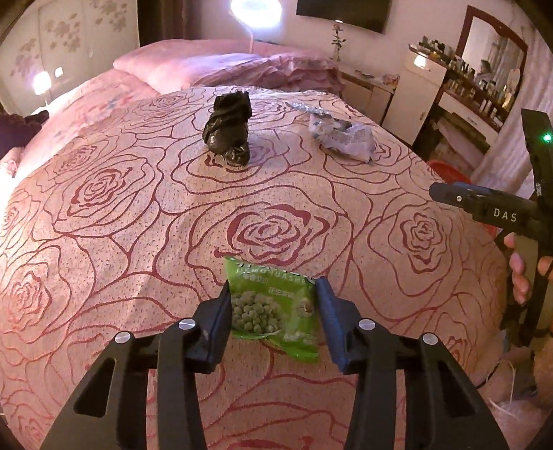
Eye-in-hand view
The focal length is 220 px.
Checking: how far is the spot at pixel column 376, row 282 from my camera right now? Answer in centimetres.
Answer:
14.2
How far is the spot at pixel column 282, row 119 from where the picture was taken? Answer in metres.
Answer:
0.266
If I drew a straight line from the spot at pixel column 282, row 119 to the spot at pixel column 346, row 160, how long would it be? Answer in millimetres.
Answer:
105
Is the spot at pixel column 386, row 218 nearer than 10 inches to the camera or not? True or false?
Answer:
True.
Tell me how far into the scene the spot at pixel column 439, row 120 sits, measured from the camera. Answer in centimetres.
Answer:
115.0
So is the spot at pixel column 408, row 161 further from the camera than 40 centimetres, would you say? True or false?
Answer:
False.
